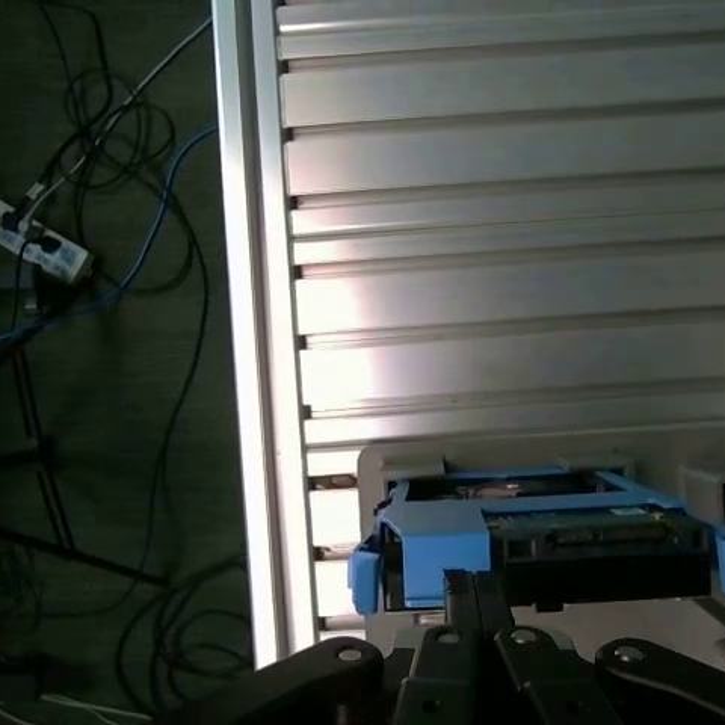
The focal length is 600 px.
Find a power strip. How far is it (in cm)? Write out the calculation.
Pixel: (65, 260)
Endpoints: (24, 258), (43, 225)
Size in pixels = sqrt((43 - 24)^2 + (258 - 225)^2) = 38 px
Actual size ≈ 7.3 cm
Depth = focal length * actual size / size in pixels = 600 * 7.3 / 38 = 115.3 cm
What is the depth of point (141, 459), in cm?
116.3
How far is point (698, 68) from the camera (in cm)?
33.9
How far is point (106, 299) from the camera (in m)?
1.165
